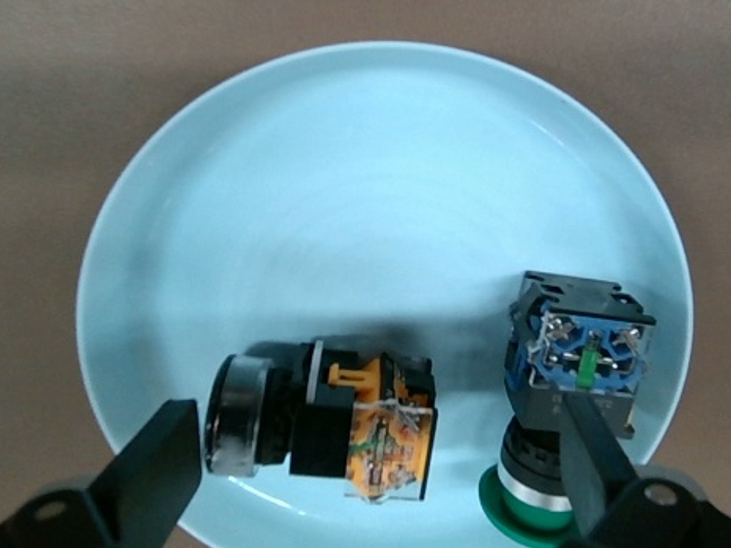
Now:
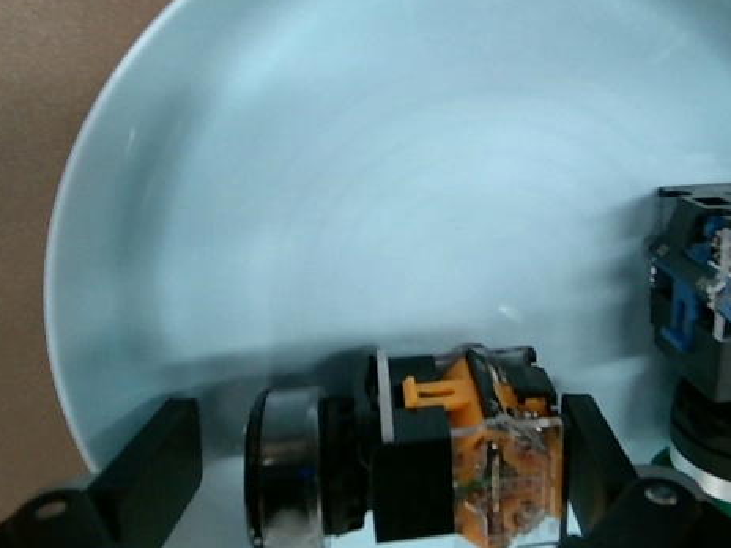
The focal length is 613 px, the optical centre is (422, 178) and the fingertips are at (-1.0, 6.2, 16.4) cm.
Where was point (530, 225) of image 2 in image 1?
[431, 278]
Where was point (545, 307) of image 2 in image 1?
[433, 339]
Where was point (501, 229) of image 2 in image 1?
[409, 276]
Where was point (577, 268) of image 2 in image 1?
[459, 316]
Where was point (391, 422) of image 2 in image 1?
[314, 390]
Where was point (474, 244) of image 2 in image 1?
[389, 283]
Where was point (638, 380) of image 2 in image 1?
[490, 406]
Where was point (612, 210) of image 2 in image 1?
[492, 279]
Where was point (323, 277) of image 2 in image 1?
[280, 281]
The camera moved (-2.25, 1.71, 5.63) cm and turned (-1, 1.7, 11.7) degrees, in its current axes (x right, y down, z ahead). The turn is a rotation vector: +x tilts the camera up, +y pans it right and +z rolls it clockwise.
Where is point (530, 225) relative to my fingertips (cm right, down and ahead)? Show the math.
Same point in image 1: (431, 278)
Lens distortion: small
With the camera's turn undone = (431, 278) rotated by (1, -1.7, -11.7) degrees = (432, 265)
Shift in x = 432 - 530 = -98 px
Pixels from centre = 432 - 422 = 10 px
Depth = (focal length * move right - pixels from centre * move ahead) / shift = (613 * (-2.25) - 10 * 5.63) / (-98) = (-1379.25 - 56.3) / (-98) = -1435.55 / (-98) = 14.6 cm
Right of the camera = (x - centre x) * depth / focal length = (530 - 422) * 14.6 / 613 = 2.6 cm
Down from the camera = (y - centre y) * depth / focal length = (225 - 178) * 14.6 / 613 = 1.1 cm
From the fingertips = (right, down, depth) - fingertips = (2.6, 1.1, 14.6) - (-1.0, 6.2, 16.4) = (3.6, -5.1, -1.8) cm
Between the fingers? no
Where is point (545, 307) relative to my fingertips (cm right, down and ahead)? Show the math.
Same point in image 1: (433, 339)
Lens distortion: small
With the camera's turn undone = (433, 339) rotated by (1, -1.7, -11.7) degrees = (446, 324)
Shift in x = 446 - 545 = -99 px
Pixels from centre = 446 - 422 = 24 px
Depth = (focal length * move right - pixels from centre * move ahead) / shift = (613 * (-2.25) - 24 * 5.63) / (-99) = (-1379.25 - 135.12) / (-99) = -1514.37 / (-99) = 15.3 cm
Right of the camera = (x - centre x) * depth / focal length = (545 - 422) * 15.3 / 613 = 3.1 cm
Down from the camera = (y - centre y) * depth / focal length = (307 - 178) * 15.3 / 613 = 3.2 cm
From the fingertips = (right, down, depth) - fingertips = (3.1, 3.2, 15.3) - (-1.0, 6.2, 16.4) = (4.1, -3.0, -1.1) cm
Between the fingers? no
